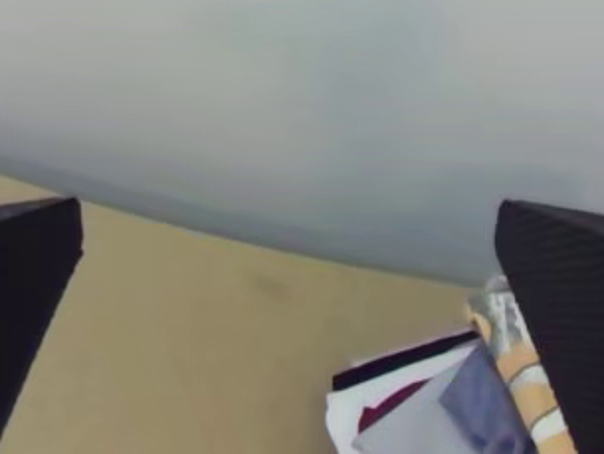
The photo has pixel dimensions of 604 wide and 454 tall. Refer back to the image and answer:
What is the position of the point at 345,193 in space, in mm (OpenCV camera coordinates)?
(40, -31, 636)

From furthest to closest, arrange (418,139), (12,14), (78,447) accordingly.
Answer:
1. (418,139)
2. (12,14)
3. (78,447)

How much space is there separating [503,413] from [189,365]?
0.862ft

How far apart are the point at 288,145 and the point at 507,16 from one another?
220 mm

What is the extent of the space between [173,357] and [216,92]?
0.22 m

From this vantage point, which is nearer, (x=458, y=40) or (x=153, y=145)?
(x=458, y=40)

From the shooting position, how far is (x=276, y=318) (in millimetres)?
570

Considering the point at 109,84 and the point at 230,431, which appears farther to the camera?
the point at 109,84

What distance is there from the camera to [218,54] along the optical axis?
0.53m

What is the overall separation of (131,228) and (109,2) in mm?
201

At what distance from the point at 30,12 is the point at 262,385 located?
1.157ft

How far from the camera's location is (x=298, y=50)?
0.52 metres

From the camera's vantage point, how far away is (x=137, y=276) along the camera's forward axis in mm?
566

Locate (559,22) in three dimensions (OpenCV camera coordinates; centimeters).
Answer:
(20.1, -15.0, 48.4)

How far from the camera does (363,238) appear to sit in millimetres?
684

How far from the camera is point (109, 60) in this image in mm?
539

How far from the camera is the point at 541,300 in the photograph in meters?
0.10

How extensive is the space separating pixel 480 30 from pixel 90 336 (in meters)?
0.39

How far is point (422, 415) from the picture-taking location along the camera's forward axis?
15.03 inches

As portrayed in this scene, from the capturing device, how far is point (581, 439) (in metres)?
0.09

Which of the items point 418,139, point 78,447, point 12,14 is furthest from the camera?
point 418,139

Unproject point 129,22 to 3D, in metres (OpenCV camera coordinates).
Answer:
(-0.138, -0.158, 0.510)

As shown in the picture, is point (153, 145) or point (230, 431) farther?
point (153, 145)
